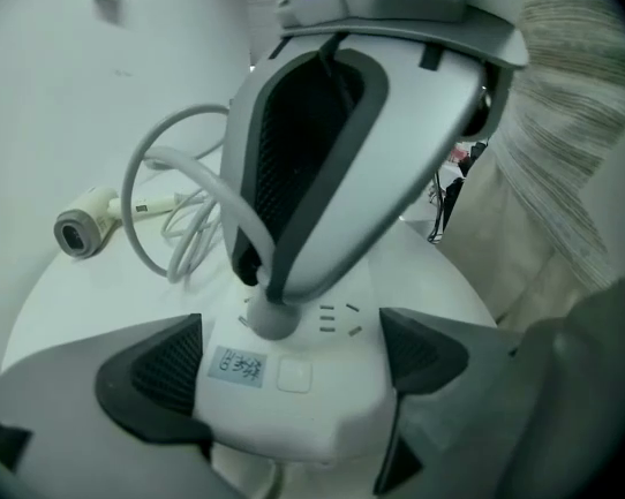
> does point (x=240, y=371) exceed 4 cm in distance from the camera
yes
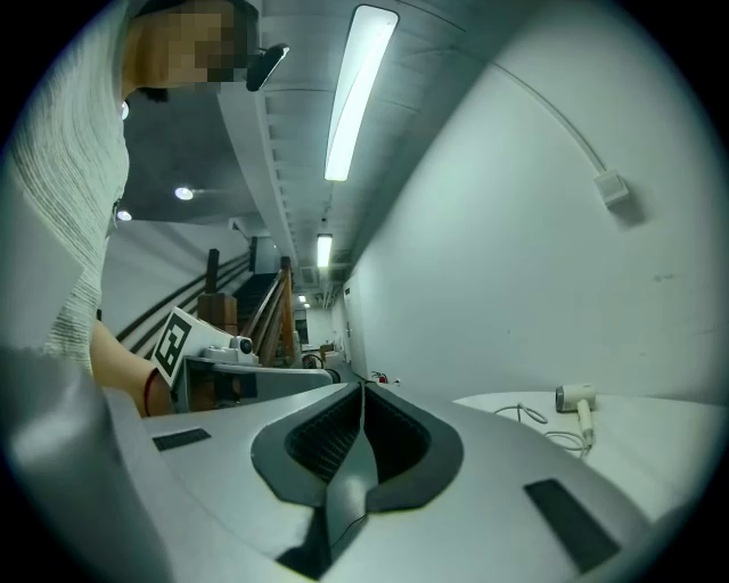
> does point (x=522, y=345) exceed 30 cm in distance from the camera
yes
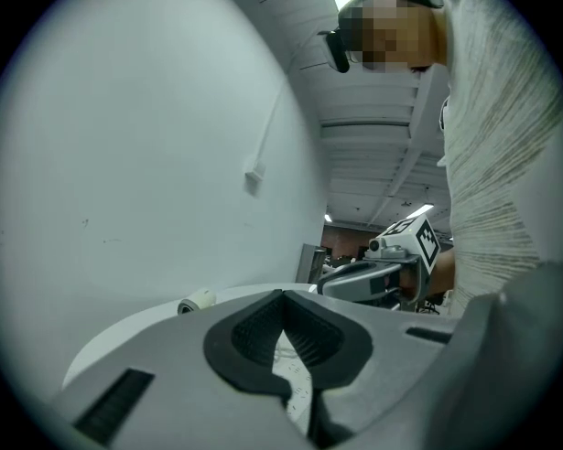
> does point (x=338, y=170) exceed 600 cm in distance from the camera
no
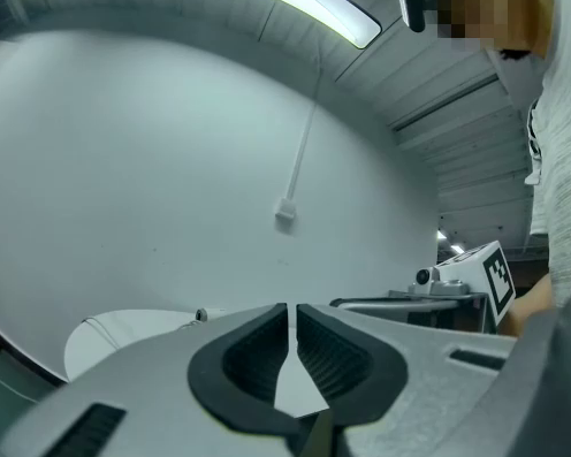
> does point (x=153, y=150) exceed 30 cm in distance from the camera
yes
